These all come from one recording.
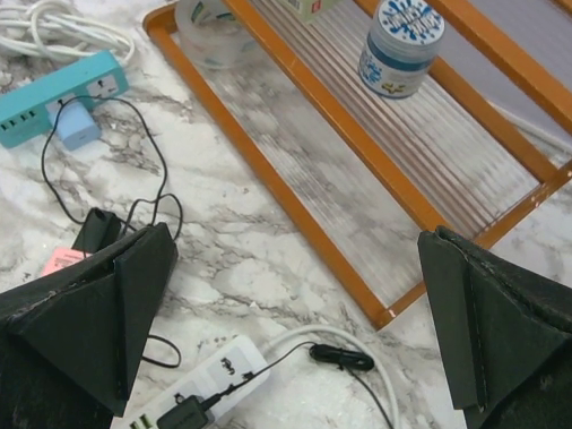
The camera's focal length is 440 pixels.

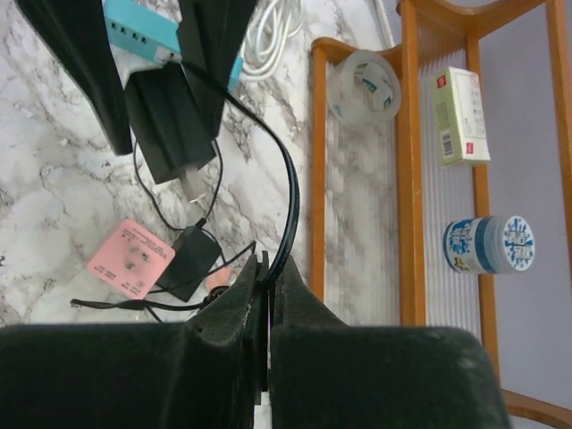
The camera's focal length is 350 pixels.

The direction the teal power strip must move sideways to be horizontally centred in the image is right.
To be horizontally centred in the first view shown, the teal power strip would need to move right.
